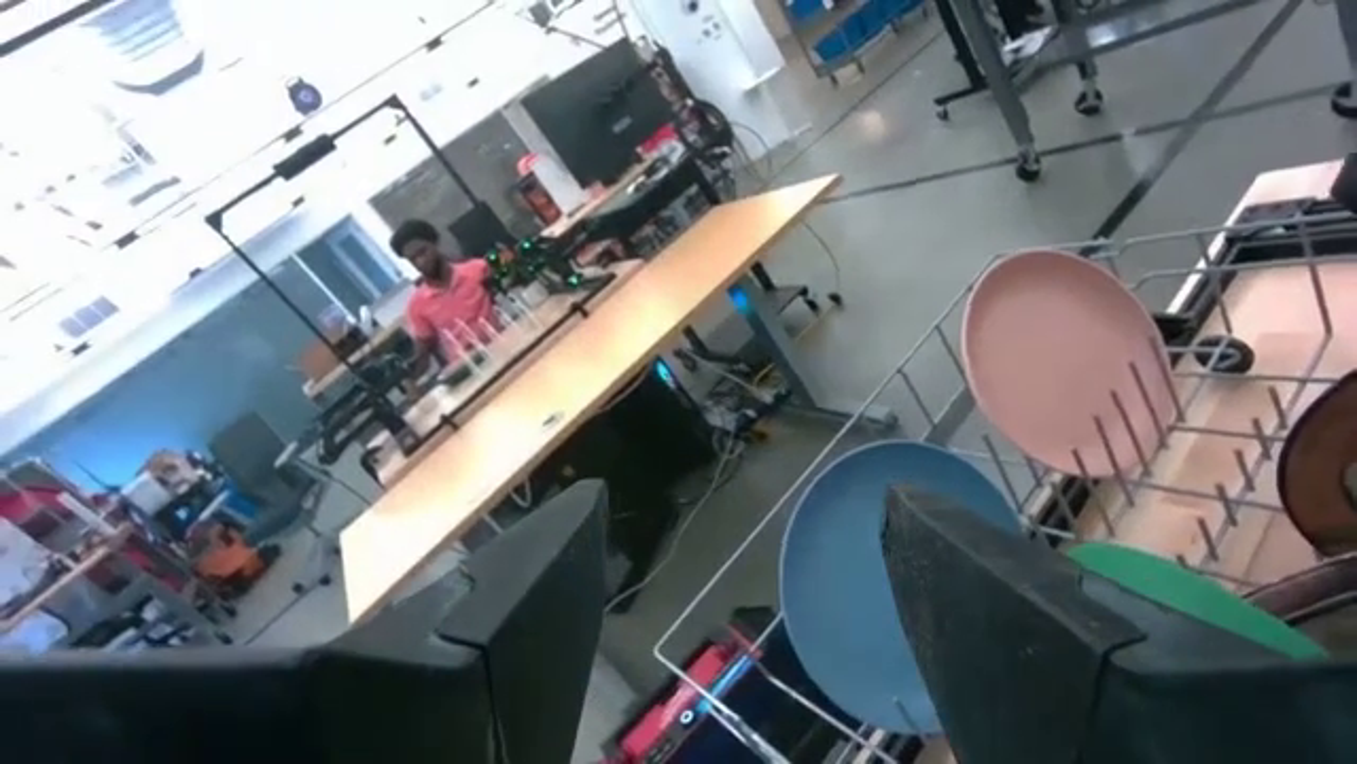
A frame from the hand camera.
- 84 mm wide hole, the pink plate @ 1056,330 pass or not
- no
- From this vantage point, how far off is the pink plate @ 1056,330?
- The pink plate @ 1056,330 appears at a camera distance of 0.581 m.
